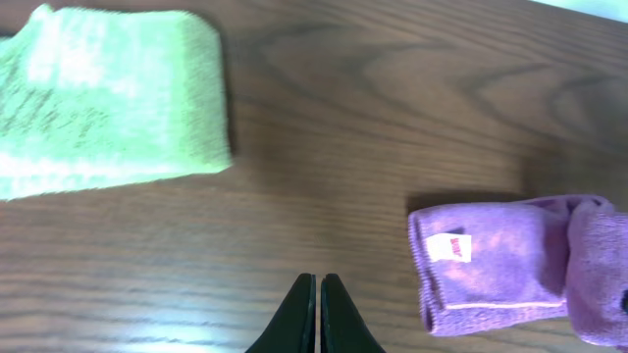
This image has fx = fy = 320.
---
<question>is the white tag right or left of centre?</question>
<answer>Right</answer>
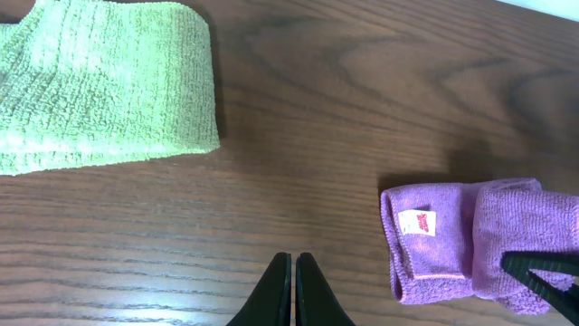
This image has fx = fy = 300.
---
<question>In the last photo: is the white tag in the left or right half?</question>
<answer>Right</answer>
